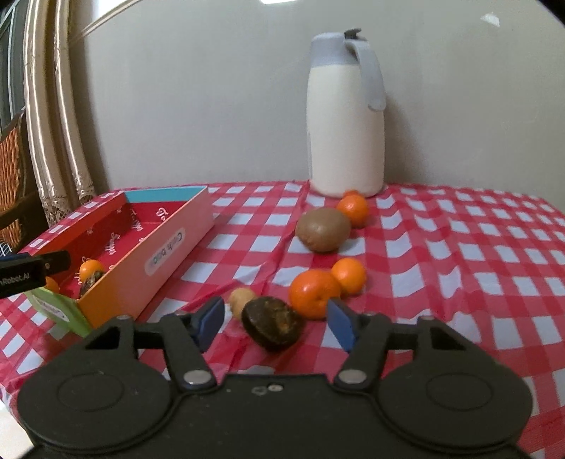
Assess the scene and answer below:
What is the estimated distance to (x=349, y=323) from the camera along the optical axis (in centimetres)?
9.4

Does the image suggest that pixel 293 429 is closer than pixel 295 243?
Yes

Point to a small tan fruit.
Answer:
(242, 300)

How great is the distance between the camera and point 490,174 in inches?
16.44

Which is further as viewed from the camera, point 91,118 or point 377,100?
point 91,118

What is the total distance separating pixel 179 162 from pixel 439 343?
0.649 meters

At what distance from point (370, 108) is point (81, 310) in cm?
37.2

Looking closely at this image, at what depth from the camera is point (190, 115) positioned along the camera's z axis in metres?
0.538

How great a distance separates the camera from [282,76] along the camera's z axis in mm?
453

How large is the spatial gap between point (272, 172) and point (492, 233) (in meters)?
0.443

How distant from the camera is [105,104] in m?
0.567

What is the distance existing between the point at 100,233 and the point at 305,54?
48.5 centimetres

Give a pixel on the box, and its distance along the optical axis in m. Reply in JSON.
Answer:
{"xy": [141, 247], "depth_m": 0.220}

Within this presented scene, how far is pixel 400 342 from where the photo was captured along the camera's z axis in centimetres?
8.0

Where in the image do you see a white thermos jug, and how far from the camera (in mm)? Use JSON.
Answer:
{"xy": [346, 117], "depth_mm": 340}

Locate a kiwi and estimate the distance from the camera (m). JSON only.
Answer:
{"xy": [323, 230], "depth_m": 0.265}

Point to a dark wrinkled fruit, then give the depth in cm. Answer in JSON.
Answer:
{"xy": [274, 327], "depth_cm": 16.7}

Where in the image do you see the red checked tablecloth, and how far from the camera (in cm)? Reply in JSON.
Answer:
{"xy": [459, 265], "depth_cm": 22.1}

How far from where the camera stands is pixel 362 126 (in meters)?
0.345

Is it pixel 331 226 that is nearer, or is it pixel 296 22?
pixel 331 226

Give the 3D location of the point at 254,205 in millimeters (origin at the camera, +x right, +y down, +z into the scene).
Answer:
(-33, -55, 419)

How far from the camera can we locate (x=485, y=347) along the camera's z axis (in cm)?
13.4

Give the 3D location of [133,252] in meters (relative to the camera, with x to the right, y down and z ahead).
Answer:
(-0.125, 0.011, 0.209)
